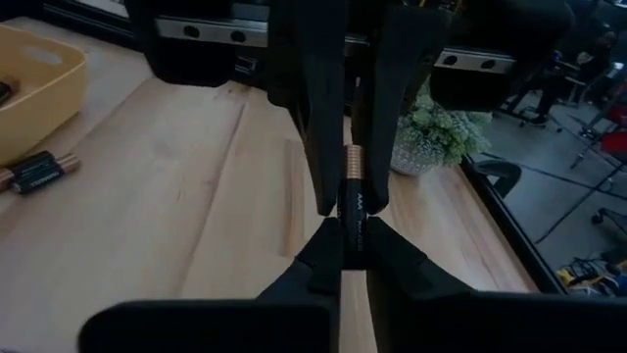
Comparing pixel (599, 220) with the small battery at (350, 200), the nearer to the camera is the small battery at (350, 200).
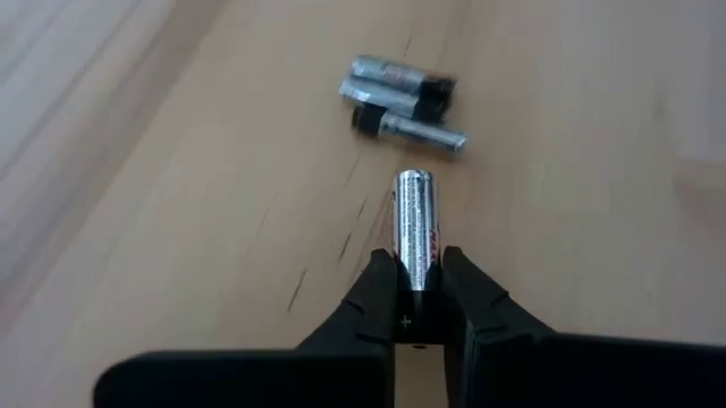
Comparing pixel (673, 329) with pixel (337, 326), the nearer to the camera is pixel (337, 326).
